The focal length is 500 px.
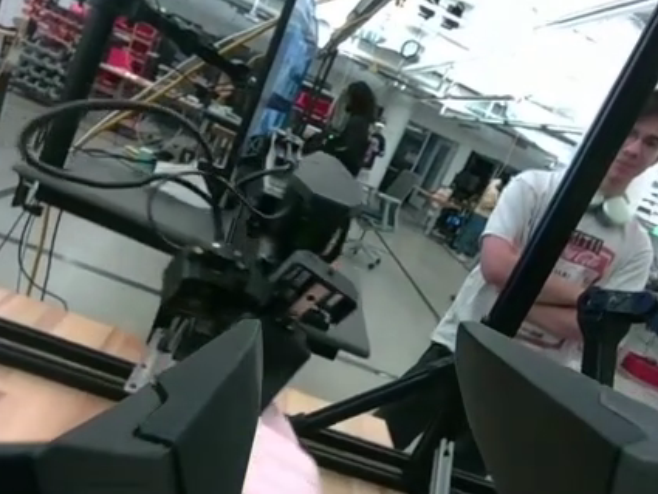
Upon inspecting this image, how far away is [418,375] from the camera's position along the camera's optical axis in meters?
0.737

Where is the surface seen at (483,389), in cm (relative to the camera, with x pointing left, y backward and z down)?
(-2.8, -9.1, 2.6)

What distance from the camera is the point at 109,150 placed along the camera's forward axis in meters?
1.195

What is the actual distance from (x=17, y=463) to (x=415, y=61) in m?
5.316

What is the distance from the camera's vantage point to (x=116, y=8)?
926mm

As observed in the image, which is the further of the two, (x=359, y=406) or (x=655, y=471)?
(x=359, y=406)

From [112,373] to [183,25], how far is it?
2.413 ft

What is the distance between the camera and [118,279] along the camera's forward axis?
9.082 feet

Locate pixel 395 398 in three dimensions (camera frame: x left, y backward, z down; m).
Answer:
(-0.097, -0.732, 0.221)

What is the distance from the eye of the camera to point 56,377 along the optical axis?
0.656 meters

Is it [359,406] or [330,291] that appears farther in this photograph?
[359,406]

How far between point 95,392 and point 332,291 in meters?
0.485

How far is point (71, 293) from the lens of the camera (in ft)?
8.016

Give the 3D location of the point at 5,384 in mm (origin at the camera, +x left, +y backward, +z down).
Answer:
(407, -613, 173)

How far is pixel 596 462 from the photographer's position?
62 mm

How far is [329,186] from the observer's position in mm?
407

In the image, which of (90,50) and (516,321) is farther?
(90,50)

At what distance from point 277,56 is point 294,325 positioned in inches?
24.62

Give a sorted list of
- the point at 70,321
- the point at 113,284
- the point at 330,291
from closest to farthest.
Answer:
1. the point at 330,291
2. the point at 70,321
3. the point at 113,284

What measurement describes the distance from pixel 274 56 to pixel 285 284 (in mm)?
613

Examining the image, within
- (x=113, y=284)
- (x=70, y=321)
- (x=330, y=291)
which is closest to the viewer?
(x=330, y=291)

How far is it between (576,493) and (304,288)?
27.6 centimetres

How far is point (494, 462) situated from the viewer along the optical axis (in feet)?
0.288
